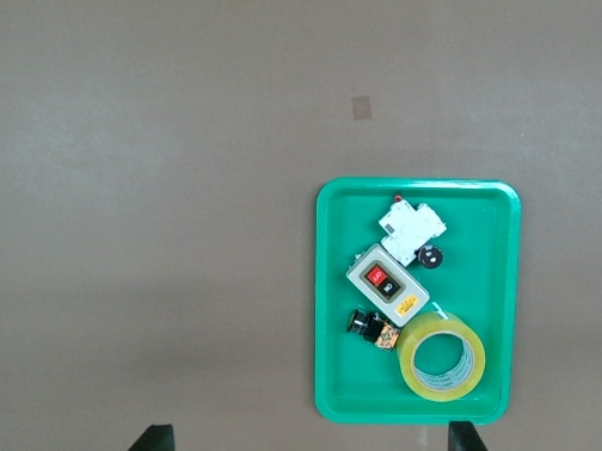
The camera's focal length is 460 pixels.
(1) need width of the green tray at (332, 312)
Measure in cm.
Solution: 26.6cm
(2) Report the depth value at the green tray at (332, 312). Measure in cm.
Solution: 62.8cm
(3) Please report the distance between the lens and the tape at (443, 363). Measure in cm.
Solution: 64.8cm
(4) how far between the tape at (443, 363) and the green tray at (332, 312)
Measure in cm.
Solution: 17.3cm
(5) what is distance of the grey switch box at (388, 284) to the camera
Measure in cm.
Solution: 58.1cm
